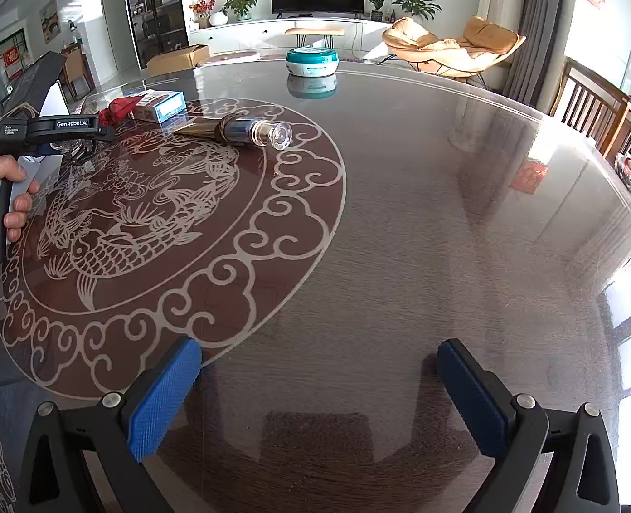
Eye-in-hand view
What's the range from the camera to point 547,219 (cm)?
Around 13.8 cm
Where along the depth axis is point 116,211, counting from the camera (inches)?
Around 5.3 in
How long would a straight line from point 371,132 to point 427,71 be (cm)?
Around 157.1 cm
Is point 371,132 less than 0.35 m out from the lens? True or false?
True
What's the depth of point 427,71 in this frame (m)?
Around 1.257 m
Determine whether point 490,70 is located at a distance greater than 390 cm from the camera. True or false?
False
